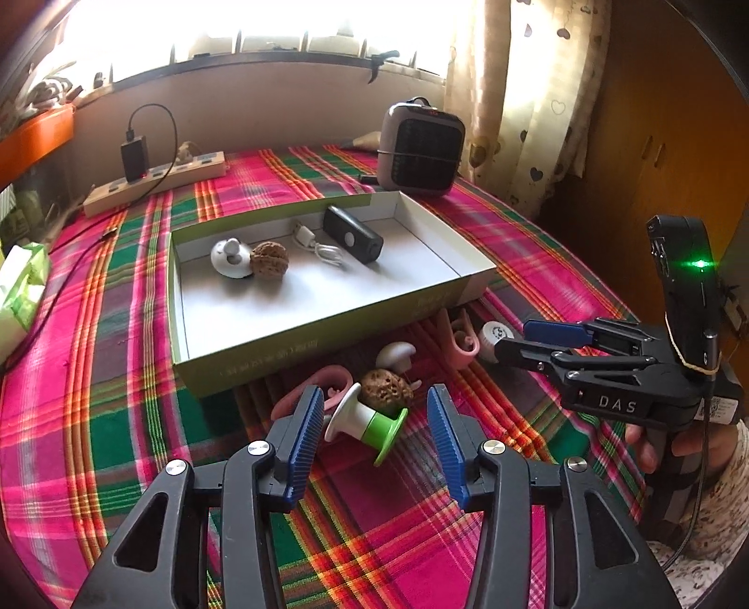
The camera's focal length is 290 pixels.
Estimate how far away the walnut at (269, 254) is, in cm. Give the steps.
Physical span: about 2.7 cm
Opposite edges: (269, 241), (269, 278)
Apparent span = 278 - 241 = 37 px
Distance from the camera = focal length * physical span / apparent span = 290 * 2.7 / 37 = 21.2 cm
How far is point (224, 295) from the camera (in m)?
0.198
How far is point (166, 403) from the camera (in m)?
0.134
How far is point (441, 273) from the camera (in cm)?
25.9
